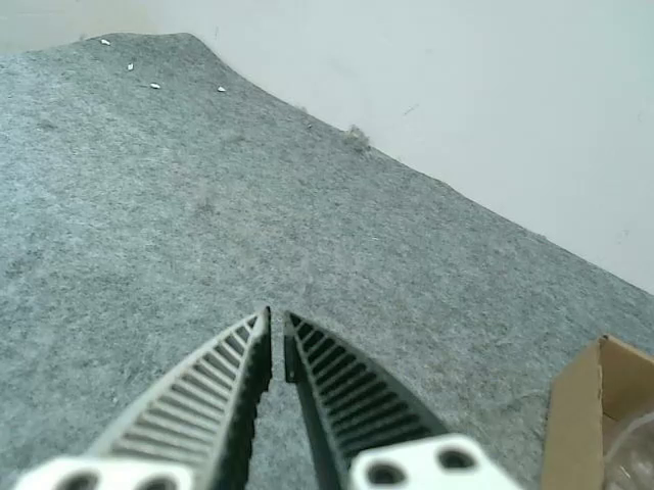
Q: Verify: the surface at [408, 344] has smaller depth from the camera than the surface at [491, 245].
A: yes
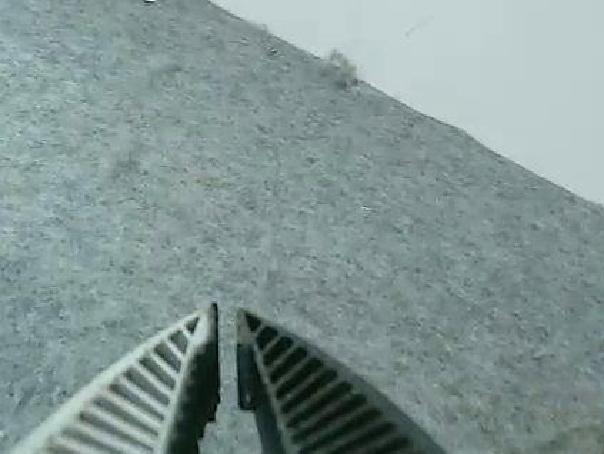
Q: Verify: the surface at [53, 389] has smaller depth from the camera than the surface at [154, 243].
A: yes
